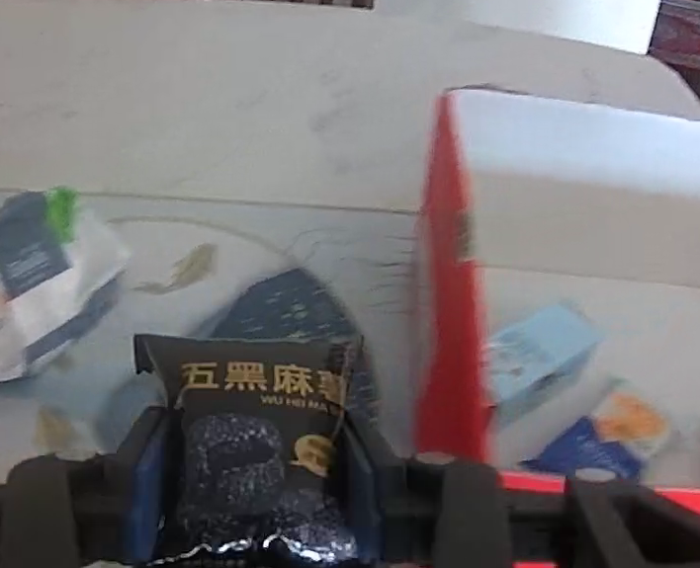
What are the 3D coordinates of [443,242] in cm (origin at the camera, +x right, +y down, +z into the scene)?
(4.0, -1.8, 31.5)

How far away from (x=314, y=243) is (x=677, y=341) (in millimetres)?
216

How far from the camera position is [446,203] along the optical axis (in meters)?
0.317

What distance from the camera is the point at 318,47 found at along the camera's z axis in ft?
1.948

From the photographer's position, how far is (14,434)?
30.9 cm

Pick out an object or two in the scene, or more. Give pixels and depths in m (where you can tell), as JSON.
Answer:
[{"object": "black snack packet", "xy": [251, 447], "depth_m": 0.123}, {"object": "light blue carton", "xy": [548, 354], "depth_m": 0.332}, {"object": "small blue packet", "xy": [599, 448], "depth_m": 0.313}, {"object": "red box", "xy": [449, 289]}]

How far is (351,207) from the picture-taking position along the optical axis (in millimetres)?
447

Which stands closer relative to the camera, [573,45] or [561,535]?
[561,535]

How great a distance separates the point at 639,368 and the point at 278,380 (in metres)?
0.289

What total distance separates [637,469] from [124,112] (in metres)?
0.408

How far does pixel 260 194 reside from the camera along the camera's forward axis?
449mm

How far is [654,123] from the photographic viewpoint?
34.7cm

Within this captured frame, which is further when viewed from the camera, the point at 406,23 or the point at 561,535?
the point at 406,23

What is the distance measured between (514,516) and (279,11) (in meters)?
0.618

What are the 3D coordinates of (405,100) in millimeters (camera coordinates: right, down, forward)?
(43, -137, 542)

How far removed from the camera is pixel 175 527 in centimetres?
11.3

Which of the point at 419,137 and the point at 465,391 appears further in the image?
the point at 419,137

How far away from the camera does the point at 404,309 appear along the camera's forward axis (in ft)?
1.283
